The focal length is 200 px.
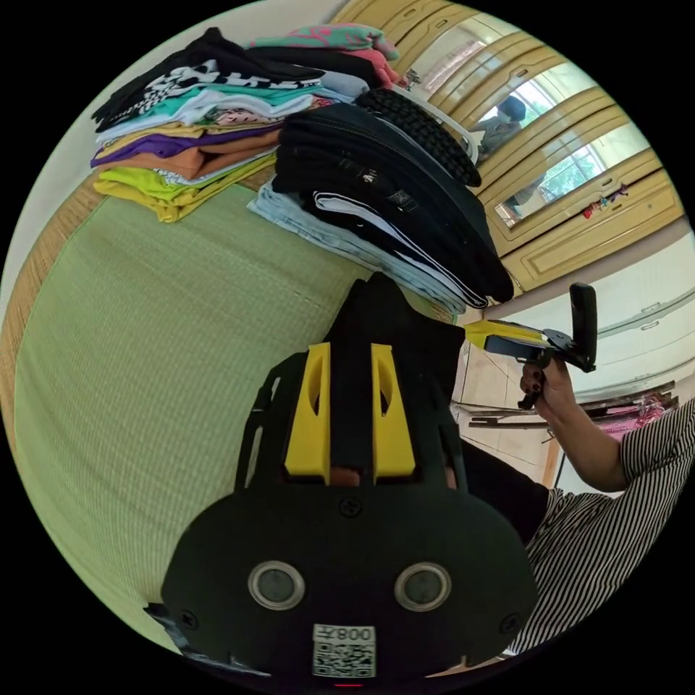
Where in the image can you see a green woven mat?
(145, 347)

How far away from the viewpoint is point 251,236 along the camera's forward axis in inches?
12.03

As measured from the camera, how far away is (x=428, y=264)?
350 millimetres

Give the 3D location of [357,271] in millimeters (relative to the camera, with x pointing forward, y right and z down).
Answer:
(377, 15, -162)

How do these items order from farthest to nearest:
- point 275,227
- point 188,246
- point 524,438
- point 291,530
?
point 524,438 → point 275,227 → point 188,246 → point 291,530

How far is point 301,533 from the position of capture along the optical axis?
1.62 inches

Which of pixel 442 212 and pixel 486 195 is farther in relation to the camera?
pixel 486 195

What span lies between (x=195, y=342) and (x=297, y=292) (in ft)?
0.58

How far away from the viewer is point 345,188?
0.24 m

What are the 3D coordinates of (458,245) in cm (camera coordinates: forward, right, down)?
(29.0, 18.7, -18.7)

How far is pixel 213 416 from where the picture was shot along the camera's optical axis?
0.24 metres

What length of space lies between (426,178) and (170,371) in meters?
0.47

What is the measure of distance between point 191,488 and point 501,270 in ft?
2.11

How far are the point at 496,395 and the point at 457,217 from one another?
73.46 inches

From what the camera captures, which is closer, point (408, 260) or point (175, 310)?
point (175, 310)

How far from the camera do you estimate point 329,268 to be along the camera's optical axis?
13.93 inches

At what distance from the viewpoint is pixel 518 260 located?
1.07 m

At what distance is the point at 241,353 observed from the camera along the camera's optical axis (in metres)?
0.27
